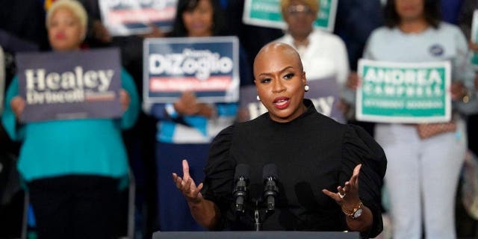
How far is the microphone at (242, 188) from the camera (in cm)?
750.8
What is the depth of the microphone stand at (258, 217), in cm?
775.4
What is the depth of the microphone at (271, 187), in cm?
749.2
